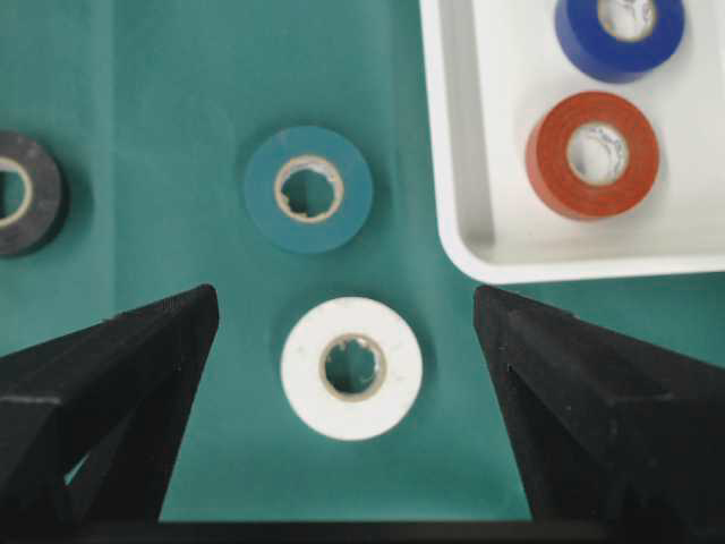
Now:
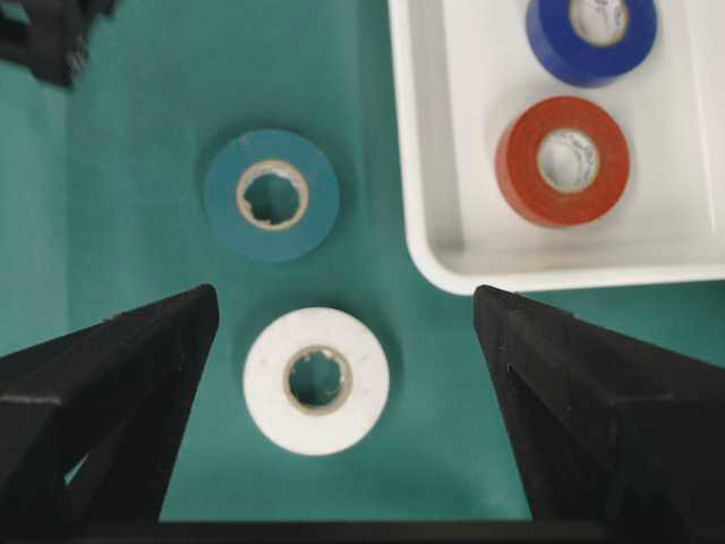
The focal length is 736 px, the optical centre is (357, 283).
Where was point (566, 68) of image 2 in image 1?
[595, 64]
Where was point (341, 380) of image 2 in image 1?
[376, 368]
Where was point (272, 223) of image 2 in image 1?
[308, 216]
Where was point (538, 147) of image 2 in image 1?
[568, 141]
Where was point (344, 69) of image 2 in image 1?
[377, 68]
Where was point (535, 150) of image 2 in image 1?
[564, 143]
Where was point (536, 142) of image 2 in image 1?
[565, 135]
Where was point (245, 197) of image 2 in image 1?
[282, 191]
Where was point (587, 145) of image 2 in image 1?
[616, 139]
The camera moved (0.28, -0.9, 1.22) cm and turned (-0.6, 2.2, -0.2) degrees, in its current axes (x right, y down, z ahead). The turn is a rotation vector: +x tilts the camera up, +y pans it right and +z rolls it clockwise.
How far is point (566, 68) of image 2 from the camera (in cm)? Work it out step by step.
Same point in image 1: (595, 64)
Lens distortion: small
With the camera's turn undone = (595, 64) rotated by (0.6, -2.2, 0.2) degrees = (566, 59)
Disparity in y = 59 − 68 = -9 px, too small to triangulate
Depth ≈ 41.7 cm
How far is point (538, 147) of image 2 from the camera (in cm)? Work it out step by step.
Same point in image 1: (568, 141)
Lens distortion: small
With the camera's turn undone = (568, 141) rotated by (0.6, -2.2, 0.2) degrees = (539, 135)
Disparity in y = 135 − 147 = -12 px
Pixels from centre = 135 − 283 = -148 px
Depth = (focal length × move down − pixels from centre × move ahead) / disparity = (736 × (-0.9) − (-148) × 1.22) / (-12) = (-662.4 − (-180.56)) / (-12) = -481.84 / (-12) = 40.2 cm
